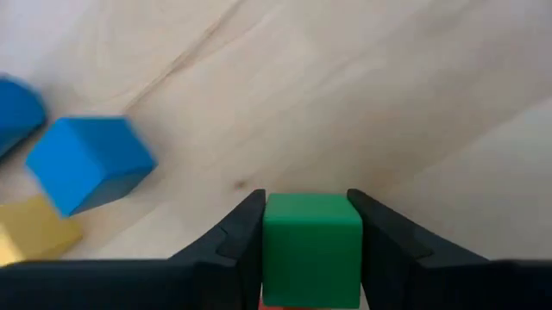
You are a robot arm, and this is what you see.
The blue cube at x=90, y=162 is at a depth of 3.9 inches.
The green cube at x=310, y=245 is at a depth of 3.2 inches.
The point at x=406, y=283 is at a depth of 2.4 inches.
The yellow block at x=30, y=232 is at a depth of 4.8 inches.
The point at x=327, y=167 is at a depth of 4.1 inches.
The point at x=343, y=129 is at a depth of 4.0 inches.
